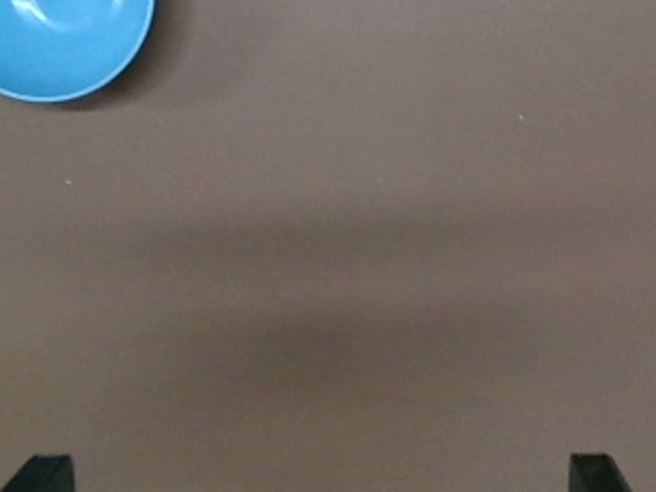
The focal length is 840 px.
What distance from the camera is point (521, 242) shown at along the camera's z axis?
56.4 centimetres

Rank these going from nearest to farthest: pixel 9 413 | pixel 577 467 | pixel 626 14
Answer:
pixel 577 467
pixel 626 14
pixel 9 413

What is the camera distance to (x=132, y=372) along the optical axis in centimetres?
59.6

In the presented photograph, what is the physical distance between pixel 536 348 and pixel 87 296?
30.9 cm

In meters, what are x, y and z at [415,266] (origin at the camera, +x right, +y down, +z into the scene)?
(0.060, 0.013, 0.571)

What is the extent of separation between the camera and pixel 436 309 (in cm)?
57.8

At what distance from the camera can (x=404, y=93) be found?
21.36 inches

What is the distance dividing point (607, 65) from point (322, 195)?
8.17 inches

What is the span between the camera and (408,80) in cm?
54.0

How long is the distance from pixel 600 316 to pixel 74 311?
0.361 m

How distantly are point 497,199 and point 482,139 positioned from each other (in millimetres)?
42

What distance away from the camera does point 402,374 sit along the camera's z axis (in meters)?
0.590

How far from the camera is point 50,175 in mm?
564

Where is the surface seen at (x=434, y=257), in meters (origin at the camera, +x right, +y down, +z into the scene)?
(0.073, 0.007, 0.569)

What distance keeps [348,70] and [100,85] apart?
15.6cm

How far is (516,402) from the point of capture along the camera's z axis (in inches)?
23.32

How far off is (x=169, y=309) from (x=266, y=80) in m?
0.170

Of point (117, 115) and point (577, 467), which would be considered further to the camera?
point (117, 115)

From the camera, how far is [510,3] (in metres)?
0.526

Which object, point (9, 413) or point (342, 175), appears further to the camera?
point (9, 413)

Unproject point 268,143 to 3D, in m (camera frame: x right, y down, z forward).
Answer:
(-0.039, -0.069, 0.554)

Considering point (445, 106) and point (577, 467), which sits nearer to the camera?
point (577, 467)

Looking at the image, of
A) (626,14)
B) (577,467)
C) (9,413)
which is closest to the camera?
(577,467)
